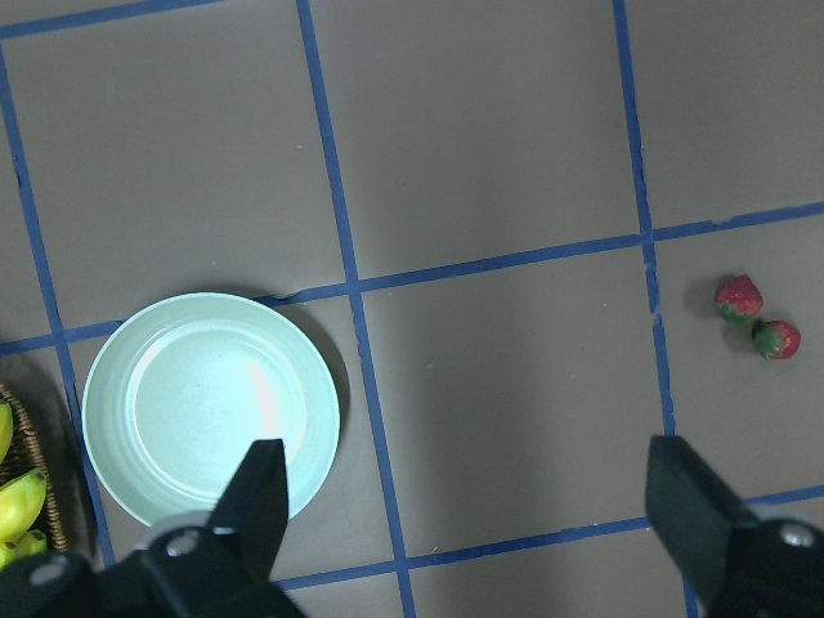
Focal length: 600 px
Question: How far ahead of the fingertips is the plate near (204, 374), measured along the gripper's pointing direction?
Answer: around 290 mm

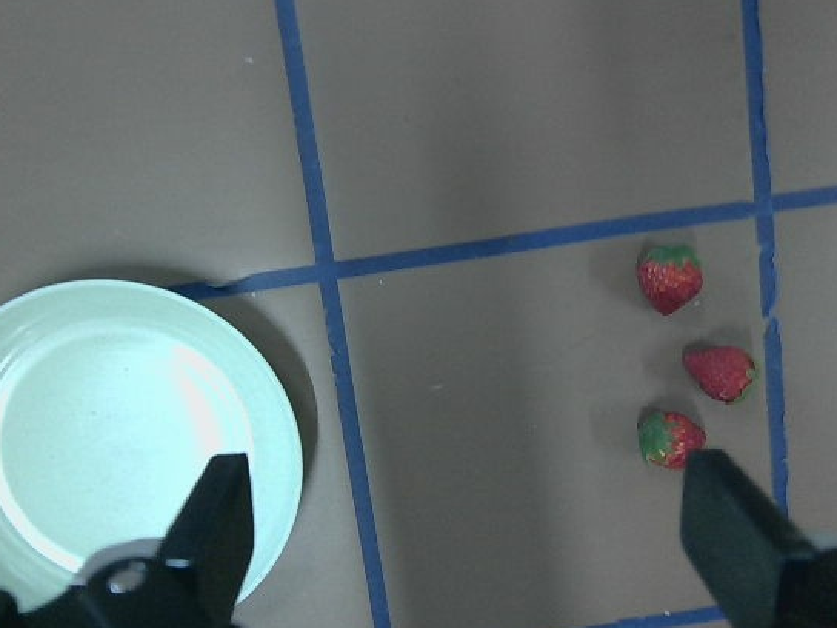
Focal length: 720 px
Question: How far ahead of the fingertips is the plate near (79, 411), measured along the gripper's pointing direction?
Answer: around 201 mm

